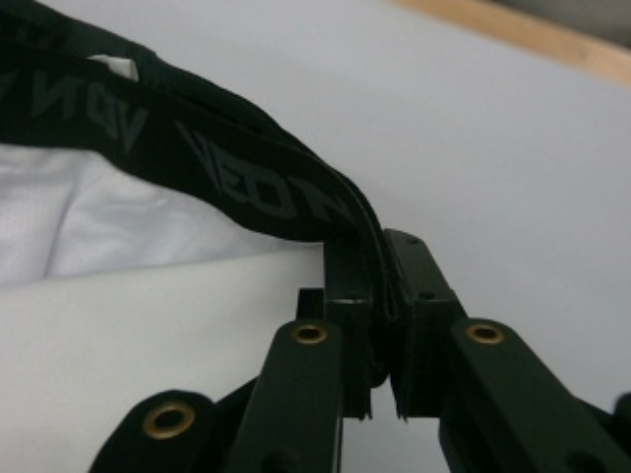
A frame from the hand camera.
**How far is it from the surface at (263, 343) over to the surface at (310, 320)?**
11.0 cm.

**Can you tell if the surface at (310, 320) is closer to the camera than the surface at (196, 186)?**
Yes.

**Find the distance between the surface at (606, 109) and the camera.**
28.5 cm.

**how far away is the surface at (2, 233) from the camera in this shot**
18.5 cm.

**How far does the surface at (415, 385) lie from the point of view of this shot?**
7.6 cm.

